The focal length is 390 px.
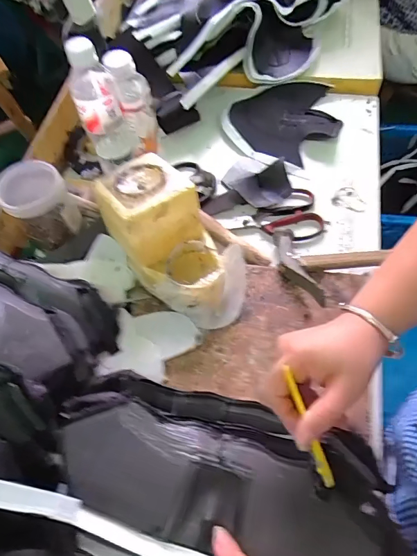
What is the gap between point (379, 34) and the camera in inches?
37.95

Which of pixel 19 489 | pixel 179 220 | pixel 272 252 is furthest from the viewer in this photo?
pixel 272 252

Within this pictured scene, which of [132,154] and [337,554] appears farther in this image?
[132,154]

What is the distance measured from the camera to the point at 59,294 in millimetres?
494

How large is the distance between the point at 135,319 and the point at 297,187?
0.34 m

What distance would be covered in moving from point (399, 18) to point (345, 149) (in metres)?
0.62

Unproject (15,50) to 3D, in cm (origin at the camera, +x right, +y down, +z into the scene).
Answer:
(-80.5, -94.9, 164.4)

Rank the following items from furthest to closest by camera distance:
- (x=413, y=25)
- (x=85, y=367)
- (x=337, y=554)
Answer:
(x=413, y=25) → (x=85, y=367) → (x=337, y=554)

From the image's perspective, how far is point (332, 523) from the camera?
32.8 centimetres

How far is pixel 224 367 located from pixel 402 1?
1066 mm

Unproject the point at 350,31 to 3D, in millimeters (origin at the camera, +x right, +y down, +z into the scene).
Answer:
(318, -551, 881)

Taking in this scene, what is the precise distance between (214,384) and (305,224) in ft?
0.94

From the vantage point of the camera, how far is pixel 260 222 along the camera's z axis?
2.017 ft

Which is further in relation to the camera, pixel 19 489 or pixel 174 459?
pixel 174 459

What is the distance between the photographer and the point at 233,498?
343 mm

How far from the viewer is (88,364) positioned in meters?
0.44

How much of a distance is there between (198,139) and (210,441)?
51.5cm

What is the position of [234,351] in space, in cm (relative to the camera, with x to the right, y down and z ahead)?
(3.2, 9.0, 48.7)

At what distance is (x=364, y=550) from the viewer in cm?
31.4

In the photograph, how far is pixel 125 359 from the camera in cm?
48.5

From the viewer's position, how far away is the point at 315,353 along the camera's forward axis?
0.31 m

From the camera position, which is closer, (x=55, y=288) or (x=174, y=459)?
(x=174, y=459)

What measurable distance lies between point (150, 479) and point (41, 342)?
185 mm
